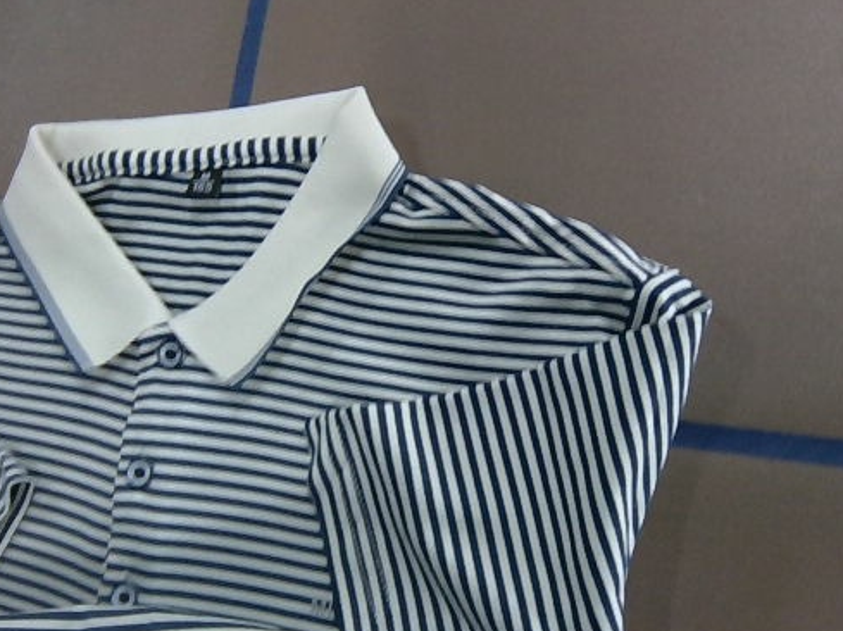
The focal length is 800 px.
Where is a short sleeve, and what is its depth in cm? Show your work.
Pixel: (483, 507)
Edge pixels: (313, 473), (638, 528)
Size in the image = √((638 − 313)² + (528 − 473)²) = 330 px
Actual size ≈ 12.2 cm
Distance from the camera = focal length × actual size ÷ size in the image = 800 × 12.2 ÷ 330 = 29.6 cm
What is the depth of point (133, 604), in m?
0.315
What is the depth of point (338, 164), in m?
0.331
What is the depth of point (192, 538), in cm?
31.6
